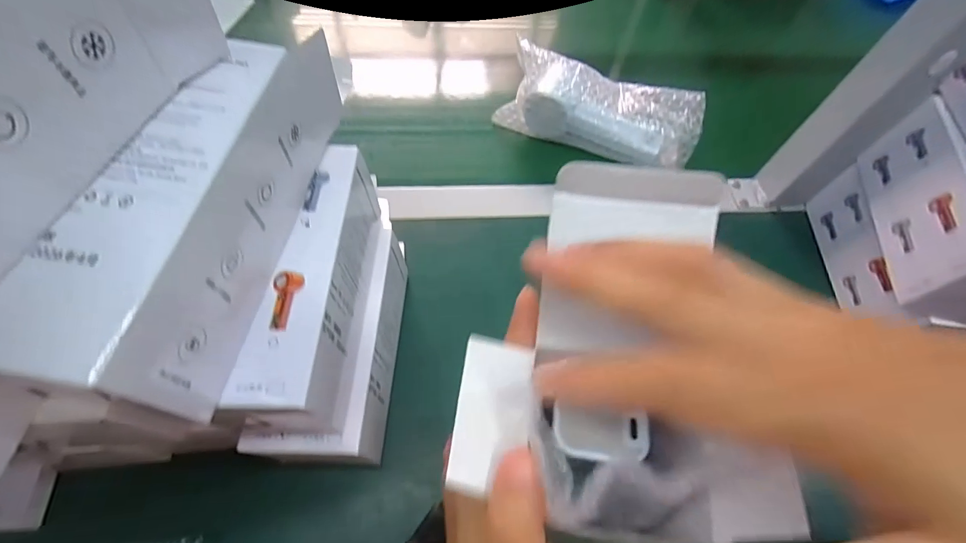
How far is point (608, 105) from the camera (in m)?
0.44
